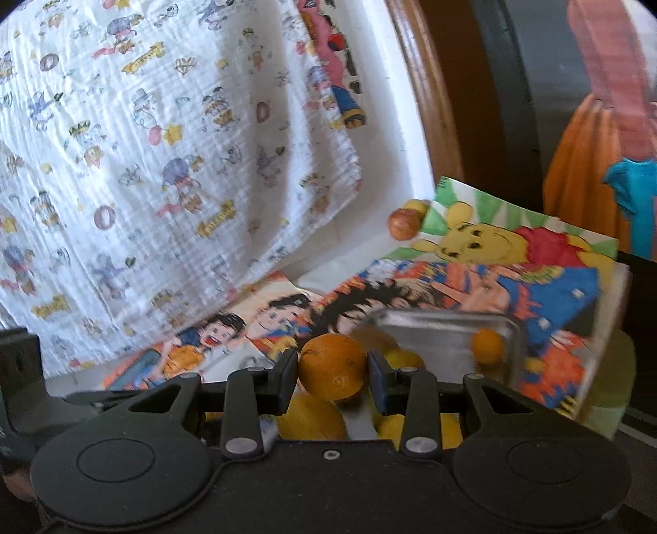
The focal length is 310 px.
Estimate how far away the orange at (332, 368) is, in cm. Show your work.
Actual span ≈ 3.1 cm
Edges: (332, 333), (332, 400)
Apparent span = 400 - 333 = 67 px
Depth = focal length × actual span / apparent span = 310 × 3.1 / 67 = 14.3 cm
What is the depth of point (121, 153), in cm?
33.0
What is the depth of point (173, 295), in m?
0.427
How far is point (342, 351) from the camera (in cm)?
13.4
